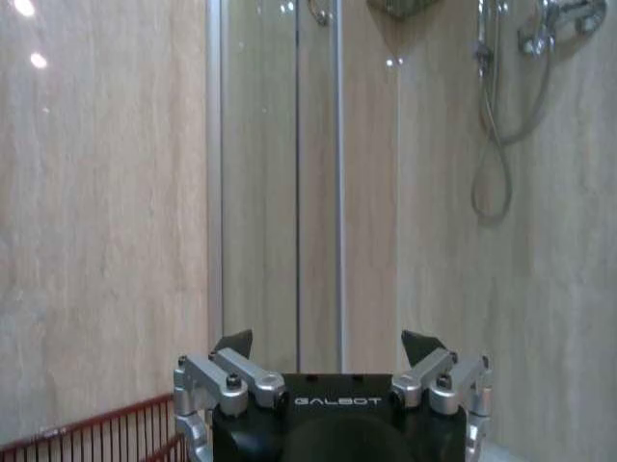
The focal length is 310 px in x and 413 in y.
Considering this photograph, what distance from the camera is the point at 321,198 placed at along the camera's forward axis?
43.76 inches

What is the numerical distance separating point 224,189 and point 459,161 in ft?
2.822

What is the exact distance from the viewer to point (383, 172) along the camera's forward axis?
4.332ft

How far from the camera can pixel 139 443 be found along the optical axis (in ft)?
2.553

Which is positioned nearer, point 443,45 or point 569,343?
point 569,343

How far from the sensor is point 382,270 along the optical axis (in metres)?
1.328

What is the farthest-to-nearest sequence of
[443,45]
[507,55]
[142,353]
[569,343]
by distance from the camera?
[443,45]
[507,55]
[569,343]
[142,353]

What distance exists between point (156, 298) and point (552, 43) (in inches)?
49.57

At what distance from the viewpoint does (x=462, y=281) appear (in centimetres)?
114.9

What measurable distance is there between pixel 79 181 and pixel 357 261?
0.901 metres

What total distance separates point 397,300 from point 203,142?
0.946 meters

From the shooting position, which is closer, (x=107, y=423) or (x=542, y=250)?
(x=107, y=423)

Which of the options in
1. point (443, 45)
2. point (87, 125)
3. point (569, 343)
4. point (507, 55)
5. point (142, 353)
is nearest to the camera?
point (87, 125)

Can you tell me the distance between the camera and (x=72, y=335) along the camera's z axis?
695 mm

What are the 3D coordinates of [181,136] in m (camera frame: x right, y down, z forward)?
(-0.333, -0.199, 0.819)

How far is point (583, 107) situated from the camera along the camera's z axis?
0.881m

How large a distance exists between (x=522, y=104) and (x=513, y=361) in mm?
632

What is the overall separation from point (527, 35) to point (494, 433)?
0.970 metres

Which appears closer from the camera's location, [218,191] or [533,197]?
[218,191]

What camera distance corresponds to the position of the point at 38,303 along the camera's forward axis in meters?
0.658

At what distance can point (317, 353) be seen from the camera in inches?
43.66

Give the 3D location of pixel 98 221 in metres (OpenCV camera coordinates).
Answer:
(-0.482, -0.026, 0.716)

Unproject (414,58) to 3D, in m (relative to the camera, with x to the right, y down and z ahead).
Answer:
(0.445, -0.567, 1.310)
